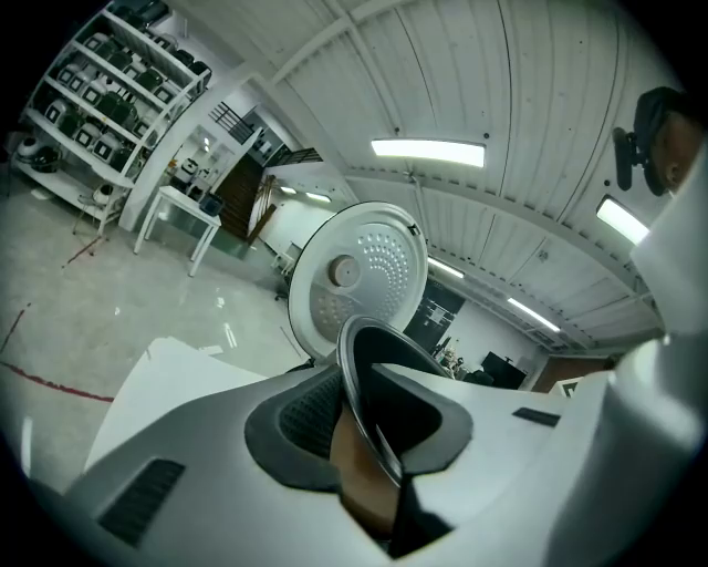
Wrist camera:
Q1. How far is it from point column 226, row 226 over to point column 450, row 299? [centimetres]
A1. Approx. 632.3 centimetres.

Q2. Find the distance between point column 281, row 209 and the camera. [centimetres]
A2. Approx. 472.0 centimetres.

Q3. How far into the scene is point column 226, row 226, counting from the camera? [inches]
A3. Approx. 141.6 inches.

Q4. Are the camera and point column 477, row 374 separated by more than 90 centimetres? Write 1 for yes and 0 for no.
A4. 1

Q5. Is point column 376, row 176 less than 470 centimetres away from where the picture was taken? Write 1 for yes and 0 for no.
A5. 1

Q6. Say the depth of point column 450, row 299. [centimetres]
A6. Approx. 422.3 centimetres.

